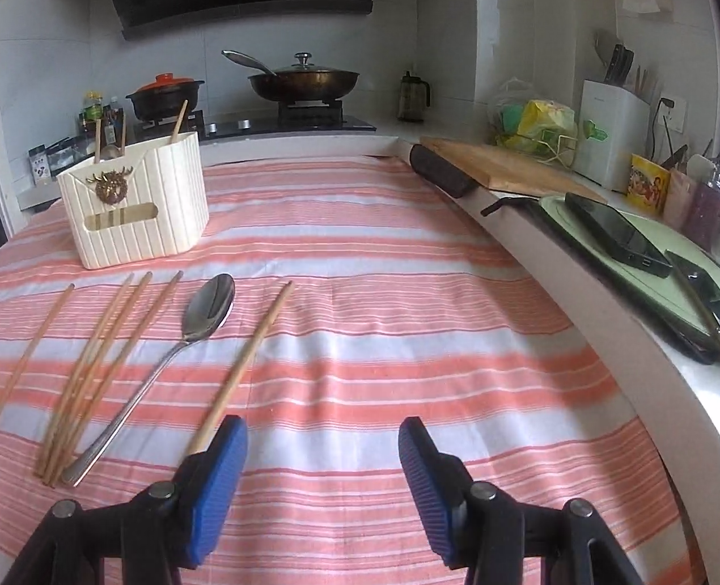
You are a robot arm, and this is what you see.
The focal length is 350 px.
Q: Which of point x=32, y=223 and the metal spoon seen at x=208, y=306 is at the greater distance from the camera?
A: Point x=32, y=223 sits farther back.
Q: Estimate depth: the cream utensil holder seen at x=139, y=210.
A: The depth is 31.1 cm.
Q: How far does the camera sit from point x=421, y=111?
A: Looks like 111.6 cm.
